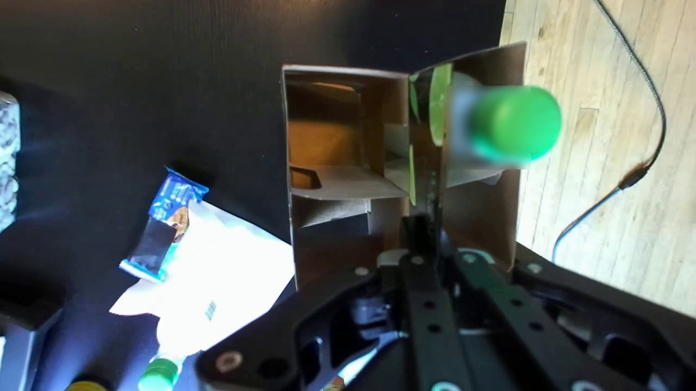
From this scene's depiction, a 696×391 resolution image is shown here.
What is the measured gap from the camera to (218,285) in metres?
0.44

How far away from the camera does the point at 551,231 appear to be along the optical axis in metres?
1.38

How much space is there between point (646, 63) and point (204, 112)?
1372 mm

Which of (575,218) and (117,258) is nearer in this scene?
(117,258)

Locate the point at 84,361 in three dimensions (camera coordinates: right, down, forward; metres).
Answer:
(-0.327, 0.201, 0.490)

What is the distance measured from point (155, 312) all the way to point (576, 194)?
1.33 m

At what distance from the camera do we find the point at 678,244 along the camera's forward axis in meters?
1.45

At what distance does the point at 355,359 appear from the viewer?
0.12 metres

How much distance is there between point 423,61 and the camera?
1.375 ft

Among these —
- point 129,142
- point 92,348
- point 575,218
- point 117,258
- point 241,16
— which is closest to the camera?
point 241,16

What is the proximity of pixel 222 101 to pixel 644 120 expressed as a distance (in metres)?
1.39

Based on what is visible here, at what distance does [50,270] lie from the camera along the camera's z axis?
45.1 cm

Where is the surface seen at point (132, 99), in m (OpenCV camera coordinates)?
(-0.221, -0.101, 0.405)

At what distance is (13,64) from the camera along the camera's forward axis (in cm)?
38.7

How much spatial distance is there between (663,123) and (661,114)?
0.100 ft

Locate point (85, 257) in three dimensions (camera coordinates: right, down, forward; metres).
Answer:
(-0.300, 0.067, 0.451)

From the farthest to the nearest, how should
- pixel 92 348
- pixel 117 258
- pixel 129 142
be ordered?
pixel 92 348, pixel 117 258, pixel 129 142

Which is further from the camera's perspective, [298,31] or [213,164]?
[213,164]

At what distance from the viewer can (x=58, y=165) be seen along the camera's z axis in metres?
0.42

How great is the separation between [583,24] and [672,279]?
1028mm

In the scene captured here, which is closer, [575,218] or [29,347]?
[29,347]

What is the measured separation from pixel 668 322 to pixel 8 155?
1.692ft

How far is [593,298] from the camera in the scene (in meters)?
0.10
